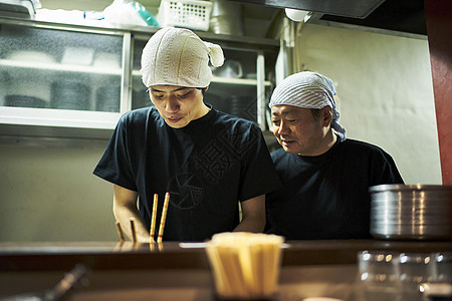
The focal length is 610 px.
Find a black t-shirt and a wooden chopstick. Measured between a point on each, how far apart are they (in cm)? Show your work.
Black t-shirt: at (189, 170), depth ≈ 196.4 cm
Wooden chopstick: at (163, 218), depth ≈ 166.8 cm
Offset in the image plane ≈ 13.4 cm
Depth offset = 196.4 - 166.8 = 29.6 cm
Distance = sqrt(offset in the image plane^2 + depth offset^2) = sqrt(13.4^2 + 29.6^2) = 32.5 cm
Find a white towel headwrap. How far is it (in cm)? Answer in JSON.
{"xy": [179, 59], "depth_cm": 189.6}
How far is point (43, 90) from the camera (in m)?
2.617
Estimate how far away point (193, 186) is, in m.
1.961
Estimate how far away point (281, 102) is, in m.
2.074
